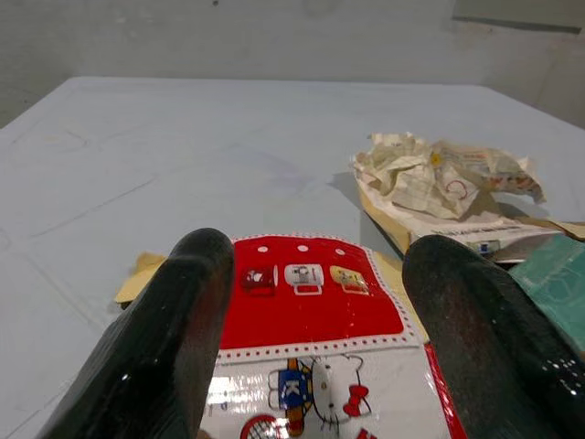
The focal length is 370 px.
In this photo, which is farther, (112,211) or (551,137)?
(551,137)

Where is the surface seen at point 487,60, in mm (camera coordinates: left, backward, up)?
(-427, -827, 356)

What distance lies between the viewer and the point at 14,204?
0.869 ft

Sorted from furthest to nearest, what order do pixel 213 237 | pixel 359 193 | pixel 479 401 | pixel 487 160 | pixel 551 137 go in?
pixel 551 137
pixel 359 193
pixel 487 160
pixel 213 237
pixel 479 401

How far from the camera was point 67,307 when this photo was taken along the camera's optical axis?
0.185 metres

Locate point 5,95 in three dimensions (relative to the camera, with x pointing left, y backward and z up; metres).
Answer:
(0.491, -0.616, 0.208)

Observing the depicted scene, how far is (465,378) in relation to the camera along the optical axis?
0.074 m

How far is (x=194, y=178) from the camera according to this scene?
0.318 m

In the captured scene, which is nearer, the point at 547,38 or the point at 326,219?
the point at 326,219

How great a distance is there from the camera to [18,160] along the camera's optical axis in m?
0.327

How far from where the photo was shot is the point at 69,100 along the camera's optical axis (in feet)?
1.647

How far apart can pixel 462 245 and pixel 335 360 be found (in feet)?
0.242

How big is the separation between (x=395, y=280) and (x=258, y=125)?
312mm

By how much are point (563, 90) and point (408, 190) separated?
2.729ft

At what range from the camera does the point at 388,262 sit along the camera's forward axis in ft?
0.693

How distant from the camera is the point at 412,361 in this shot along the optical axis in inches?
5.44

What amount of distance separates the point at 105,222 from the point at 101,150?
0.454 feet

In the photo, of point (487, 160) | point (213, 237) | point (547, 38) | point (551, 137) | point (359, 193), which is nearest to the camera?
point (213, 237)

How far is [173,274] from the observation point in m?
0.073

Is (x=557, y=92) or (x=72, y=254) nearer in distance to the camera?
(x=72, y=254)

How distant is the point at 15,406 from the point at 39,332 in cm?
3.8

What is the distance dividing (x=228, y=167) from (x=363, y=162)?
122mm

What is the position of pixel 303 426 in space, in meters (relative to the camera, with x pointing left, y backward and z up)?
(-0.002, -0.126, -0.071)
